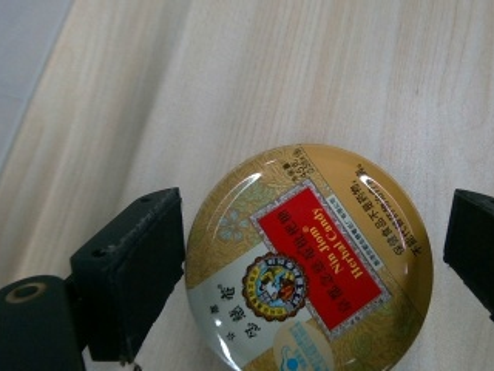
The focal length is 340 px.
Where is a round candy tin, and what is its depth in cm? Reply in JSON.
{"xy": [309, 269], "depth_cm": 9.4}
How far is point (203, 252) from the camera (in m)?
0.10
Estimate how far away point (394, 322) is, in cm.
9.2
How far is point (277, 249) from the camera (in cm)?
9.5
